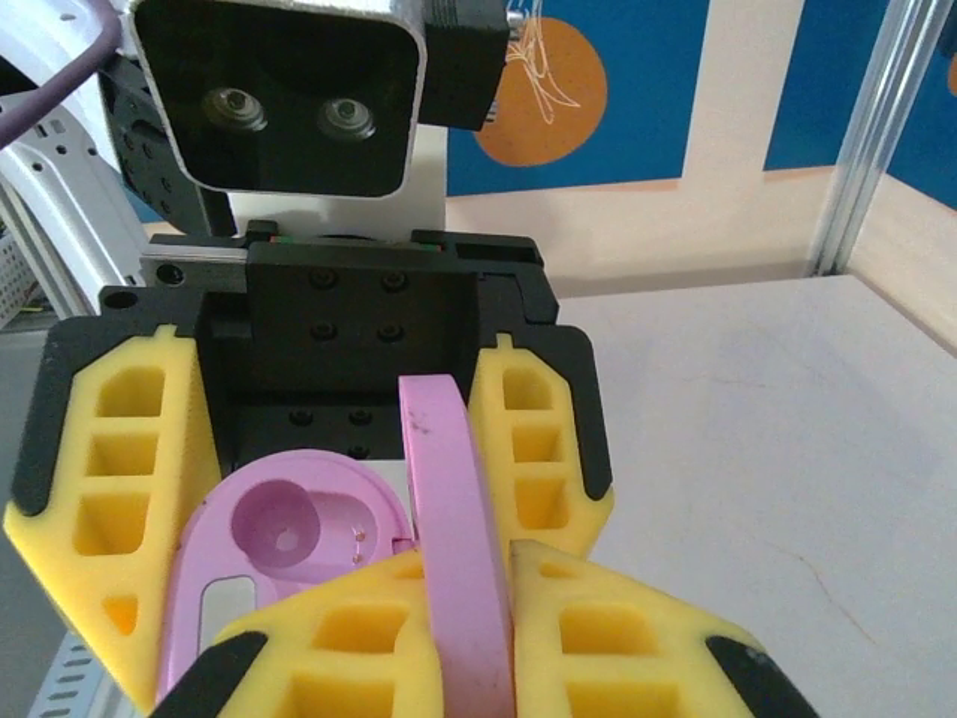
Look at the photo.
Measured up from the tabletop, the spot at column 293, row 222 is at 35.1 cm.
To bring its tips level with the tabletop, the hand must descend 32.5 cm.
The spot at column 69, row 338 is 35.0 cm above the tabletop.
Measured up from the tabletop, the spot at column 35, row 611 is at 0.0 cm.
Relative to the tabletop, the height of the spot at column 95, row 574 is 33.1 cm.
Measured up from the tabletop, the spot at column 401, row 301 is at 33.7 cm.
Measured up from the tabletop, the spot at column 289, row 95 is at 38.8 cm.
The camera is 40.9 cm above the tabletop.
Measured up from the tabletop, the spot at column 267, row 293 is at 34.4 cm.
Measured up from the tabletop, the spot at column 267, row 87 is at 38.9 cm.
